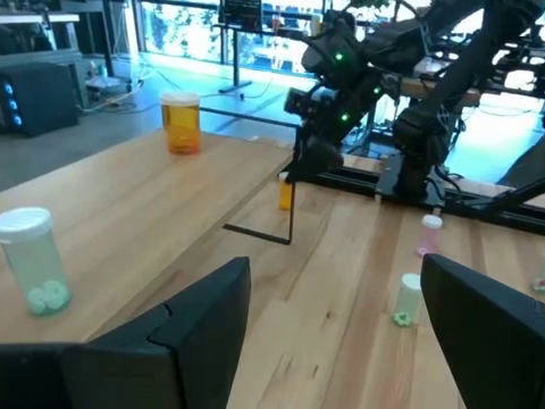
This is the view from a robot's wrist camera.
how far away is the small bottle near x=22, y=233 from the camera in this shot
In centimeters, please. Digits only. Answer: 19.7
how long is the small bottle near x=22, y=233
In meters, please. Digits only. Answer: 0.066
